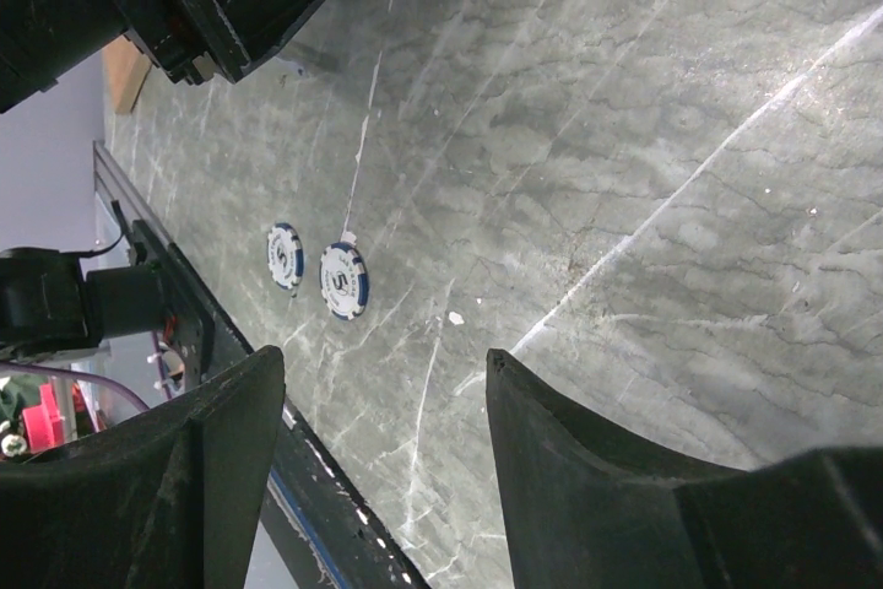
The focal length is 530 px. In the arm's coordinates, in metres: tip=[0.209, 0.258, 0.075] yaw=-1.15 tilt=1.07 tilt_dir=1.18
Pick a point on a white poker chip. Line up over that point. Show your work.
White poker chip: at (341, 269)
Spot straight below the gripper: (530, 324)
Error right in the image ~ -0.115 m
Error up in the image ~ 0.007 m
Image right, in the arm's axes = (cos(yaw), sin(yaw)) = (cos(-1.15), sin(-1.15)) = (0.408, -0.913)
Image up, in the arm's axes = (-sin(yaw), cos(yaw)) = (0.913, 0.408)
Move = error right * image right + error up * image up = -0.115 * (0.408, -0.913) + 0.007 * (0.913, 0.408) = (-0.041, 0.108) m
Target = tip + move = (0.209, 0.258) + (-0.041, 0.108) = (0.168, 0.366) m
Distance to move = sqrt((-0.041)**2 + 0.108**2) = 0.116 m
Already lined up (within 0.02 m)? 0.116 >= 0.02, so no
